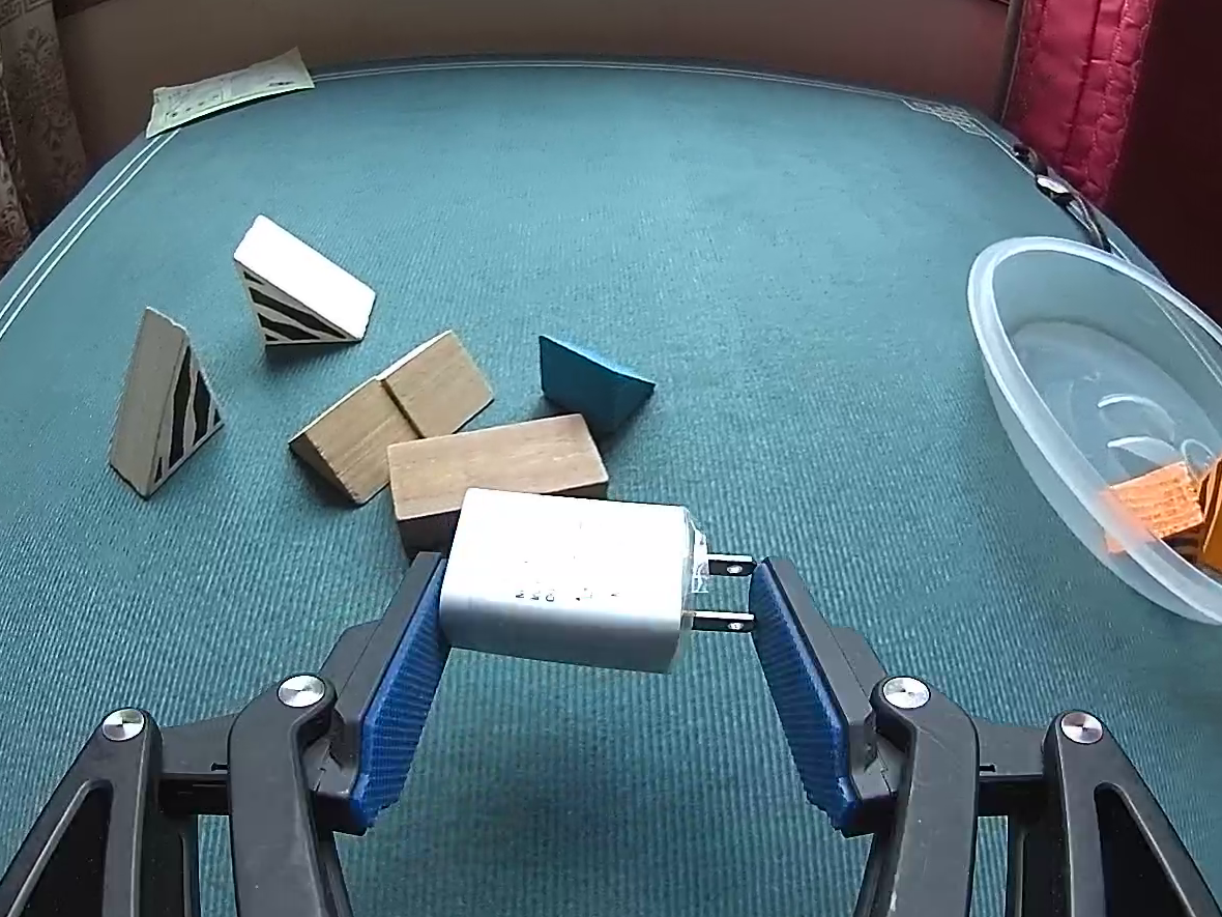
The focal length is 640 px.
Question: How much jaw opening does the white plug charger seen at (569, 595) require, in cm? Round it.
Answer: 3 cm

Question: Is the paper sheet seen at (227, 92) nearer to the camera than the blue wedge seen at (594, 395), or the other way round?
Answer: The blue wedge

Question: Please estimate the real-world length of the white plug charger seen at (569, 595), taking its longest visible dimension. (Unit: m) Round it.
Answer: 0.04 m

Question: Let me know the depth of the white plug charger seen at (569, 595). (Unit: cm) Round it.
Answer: 10 cm

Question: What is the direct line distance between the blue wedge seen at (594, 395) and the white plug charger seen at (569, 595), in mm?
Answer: 99 mm

